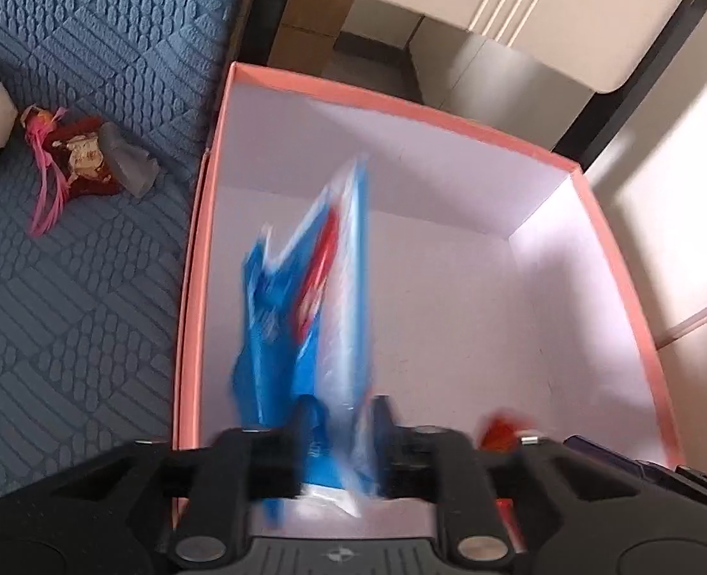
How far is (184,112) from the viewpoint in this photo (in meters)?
0.320

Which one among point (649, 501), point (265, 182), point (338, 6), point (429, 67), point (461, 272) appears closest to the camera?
point (649, 501)

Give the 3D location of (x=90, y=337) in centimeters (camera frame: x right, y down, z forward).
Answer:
(-16.9, 3.2, 27.4)

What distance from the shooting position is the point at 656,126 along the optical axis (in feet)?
1.487

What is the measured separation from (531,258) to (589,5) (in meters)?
0.239

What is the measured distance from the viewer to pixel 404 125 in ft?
1.107

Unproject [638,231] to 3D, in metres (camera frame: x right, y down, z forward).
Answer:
(0.322, -0.064, 0.470)

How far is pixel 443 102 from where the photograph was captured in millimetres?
1013

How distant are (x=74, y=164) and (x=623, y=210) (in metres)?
0.558

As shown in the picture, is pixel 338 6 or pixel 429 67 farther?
pixel 429 67

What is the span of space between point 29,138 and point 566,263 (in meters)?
0.452

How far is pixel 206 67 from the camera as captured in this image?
0.955 ft

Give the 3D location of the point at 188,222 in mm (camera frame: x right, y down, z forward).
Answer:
(-124, -50, 345)

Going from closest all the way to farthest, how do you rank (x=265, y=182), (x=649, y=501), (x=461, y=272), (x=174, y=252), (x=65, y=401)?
(x=649, y=501) < (x=65, y=401) < (x=174, y=252) < (x=265, y=182) < (x=461, y=272)

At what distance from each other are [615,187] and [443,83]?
0.629 m

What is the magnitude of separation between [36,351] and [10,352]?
0.74 inches

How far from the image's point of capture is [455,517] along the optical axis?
66 millimetres

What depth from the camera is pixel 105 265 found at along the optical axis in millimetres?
302

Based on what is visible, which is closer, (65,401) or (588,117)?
(65,401)

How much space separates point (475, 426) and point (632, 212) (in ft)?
1.070

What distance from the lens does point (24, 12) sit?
0.234 meters

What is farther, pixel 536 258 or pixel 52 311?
pixel 536 258

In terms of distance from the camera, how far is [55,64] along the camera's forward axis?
0.276 meters
